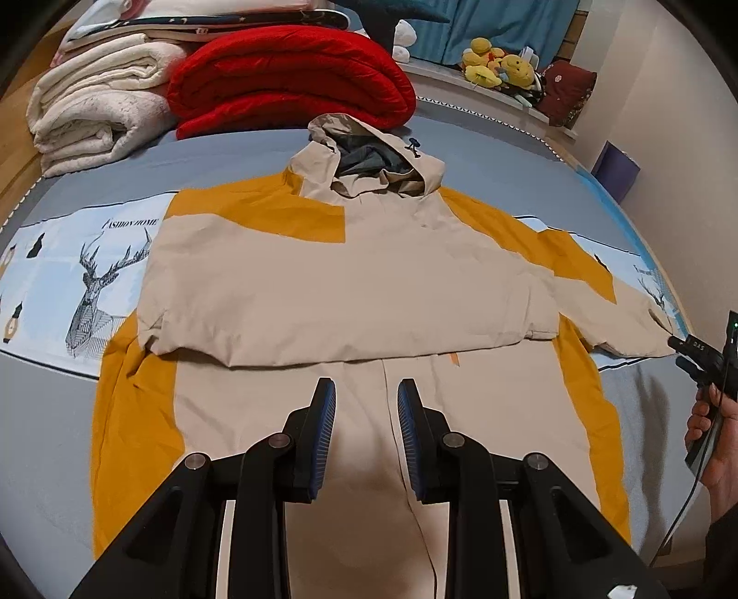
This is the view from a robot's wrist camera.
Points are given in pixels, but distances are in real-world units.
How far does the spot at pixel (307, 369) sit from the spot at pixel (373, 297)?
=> about 4 inches
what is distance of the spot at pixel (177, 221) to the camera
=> about 11 inches
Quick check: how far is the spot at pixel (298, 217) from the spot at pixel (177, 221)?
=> about 6 inches
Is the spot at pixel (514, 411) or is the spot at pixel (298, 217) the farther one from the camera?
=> the spot at pixel (298, 217)
